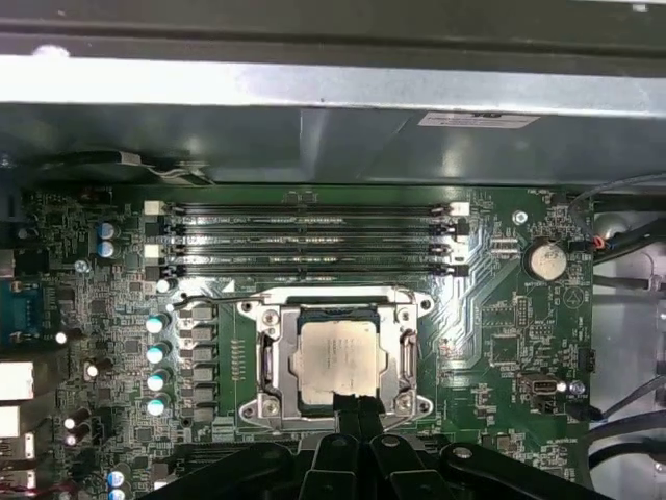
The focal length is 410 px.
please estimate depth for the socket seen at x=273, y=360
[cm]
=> 21.2 cm
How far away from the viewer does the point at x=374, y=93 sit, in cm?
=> 6.7 cm
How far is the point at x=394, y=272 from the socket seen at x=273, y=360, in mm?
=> 78 mm
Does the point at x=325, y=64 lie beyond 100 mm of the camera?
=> no
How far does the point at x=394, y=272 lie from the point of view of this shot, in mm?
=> 220 mm
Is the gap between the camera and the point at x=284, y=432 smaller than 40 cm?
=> yes
